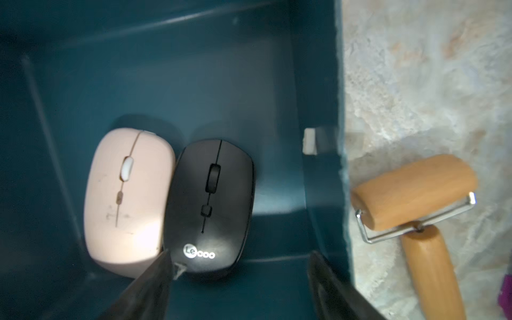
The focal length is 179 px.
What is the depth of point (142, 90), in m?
0.132
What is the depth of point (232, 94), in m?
0.130
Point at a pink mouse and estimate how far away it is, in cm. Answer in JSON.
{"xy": [124, 199], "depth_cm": 12.0}
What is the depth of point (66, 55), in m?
0.130
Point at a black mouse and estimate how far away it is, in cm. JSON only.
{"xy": [210, 205], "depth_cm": 11.8}
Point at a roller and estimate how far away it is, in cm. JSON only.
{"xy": [415, 191], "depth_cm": 10.6}
